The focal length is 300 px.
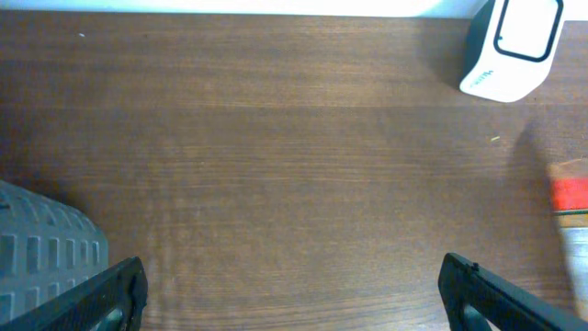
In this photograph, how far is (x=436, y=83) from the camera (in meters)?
0.429

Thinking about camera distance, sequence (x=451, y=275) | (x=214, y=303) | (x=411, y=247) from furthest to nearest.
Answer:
1. (x=411, y=247)
2. (x=214, y=303)
3. (x=451, y=275)

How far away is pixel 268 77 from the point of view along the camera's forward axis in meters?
0.411

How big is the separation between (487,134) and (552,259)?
0.178 metres

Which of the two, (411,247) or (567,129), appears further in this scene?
(567,129)

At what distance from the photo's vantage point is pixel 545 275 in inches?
14.56

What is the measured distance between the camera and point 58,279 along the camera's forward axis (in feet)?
0.763

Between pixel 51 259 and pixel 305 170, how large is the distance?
262mm

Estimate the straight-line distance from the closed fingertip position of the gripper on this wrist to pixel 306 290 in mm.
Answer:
274

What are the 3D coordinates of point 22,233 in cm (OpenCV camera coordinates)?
(-18.3, 4.5, 19.8)

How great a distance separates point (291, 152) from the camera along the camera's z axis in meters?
0.387

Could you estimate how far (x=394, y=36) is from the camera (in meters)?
0.443

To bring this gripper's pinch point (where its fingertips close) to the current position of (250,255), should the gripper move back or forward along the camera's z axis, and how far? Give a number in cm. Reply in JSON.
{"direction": "forward", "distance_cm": 25.6}

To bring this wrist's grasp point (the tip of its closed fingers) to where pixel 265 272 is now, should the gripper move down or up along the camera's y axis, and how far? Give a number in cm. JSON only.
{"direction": "down", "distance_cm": 9.0}

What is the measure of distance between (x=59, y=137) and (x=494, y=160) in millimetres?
570

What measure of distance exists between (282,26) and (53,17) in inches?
12.54

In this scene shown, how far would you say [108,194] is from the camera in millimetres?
357

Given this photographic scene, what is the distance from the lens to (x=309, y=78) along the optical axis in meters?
0.415

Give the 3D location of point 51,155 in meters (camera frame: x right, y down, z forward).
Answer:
(-0.300, -0.013, 0.363)

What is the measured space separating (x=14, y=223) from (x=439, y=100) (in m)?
0.470

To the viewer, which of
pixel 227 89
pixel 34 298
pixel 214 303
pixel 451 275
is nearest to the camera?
pixel 451 275

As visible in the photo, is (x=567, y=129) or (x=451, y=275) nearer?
(x=451, y=275)

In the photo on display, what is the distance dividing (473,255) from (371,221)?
0.442 feet

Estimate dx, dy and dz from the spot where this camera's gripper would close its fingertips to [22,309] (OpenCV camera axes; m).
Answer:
(-0.175, 0.058, 0.096)

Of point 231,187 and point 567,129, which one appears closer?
point 231,187

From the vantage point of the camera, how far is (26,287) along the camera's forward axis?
196 mm

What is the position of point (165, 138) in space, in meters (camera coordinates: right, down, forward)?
(-0.165, -0.036, 0.379)
